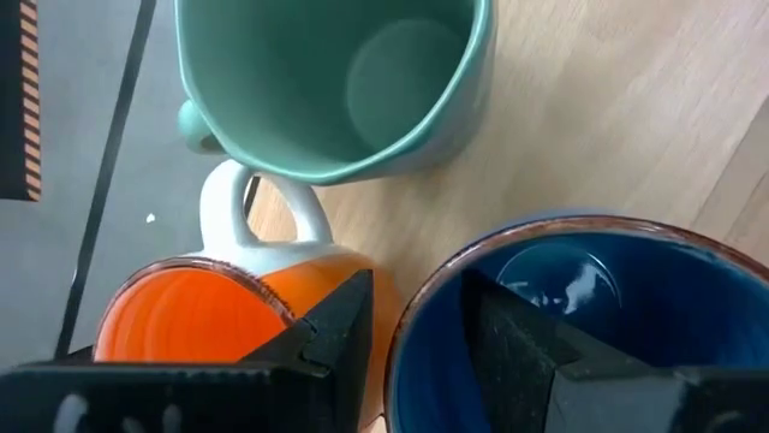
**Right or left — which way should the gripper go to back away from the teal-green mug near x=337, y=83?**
Right.

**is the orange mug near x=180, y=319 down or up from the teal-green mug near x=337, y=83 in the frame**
Down.

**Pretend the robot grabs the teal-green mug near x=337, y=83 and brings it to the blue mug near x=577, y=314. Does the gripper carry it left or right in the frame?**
Right.

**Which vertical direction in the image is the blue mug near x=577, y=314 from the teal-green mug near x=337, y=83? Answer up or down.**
Down.

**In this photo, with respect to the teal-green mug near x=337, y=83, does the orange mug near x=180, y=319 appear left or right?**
Left.

